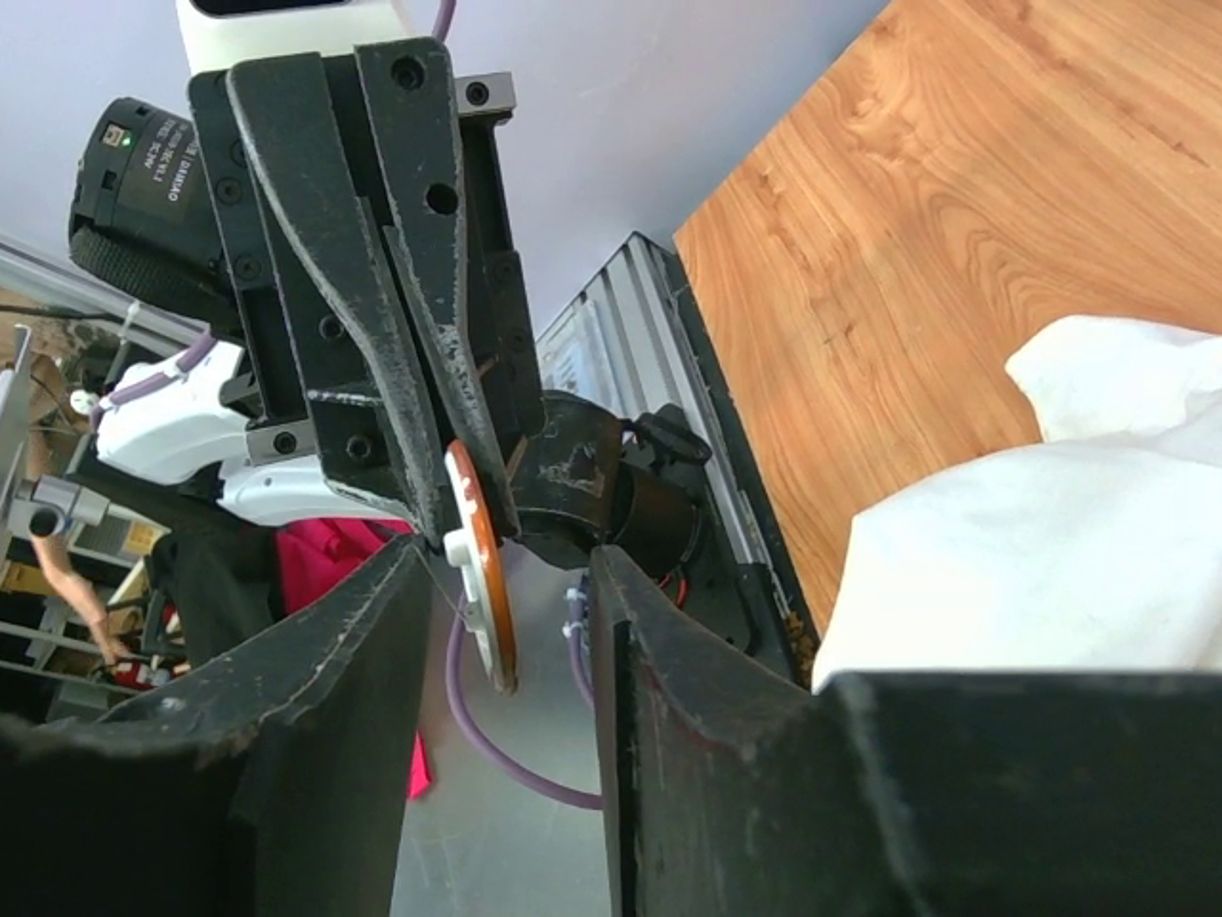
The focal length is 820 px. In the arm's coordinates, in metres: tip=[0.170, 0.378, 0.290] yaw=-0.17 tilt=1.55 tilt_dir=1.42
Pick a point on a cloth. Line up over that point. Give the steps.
Cloth: pixel (1135, 545)
Going straight down, the gripper lands at: (507, 552)
Error right in the image: about 0.048 m
Error up in the image: about 0.056 m
Image right, in the arm's axes = (cos(yaw), sin(yaw)) = (cos(-0.17), sin(-0.17)) = (0.986, -0.169)
Image up, in the arm's axes = (-sin(yaw), cos(yaw)) = (0.169, 0.986)
Move = error right * image right + error up * image up = 0.048 * (0.986, -0.169) + 0.056 * (0.169, 0.986) = (0.057, 0.047) m
Target = tip + move = (0.170, 0.378) + (0.057, 0.047) = (0.227, 0.425) m
Distance to move = sqrt(0.057^2 + 0.047^2) = 0.074 m
Already lined up (within 0.02 m)? 0.074 >= 0.02, so no
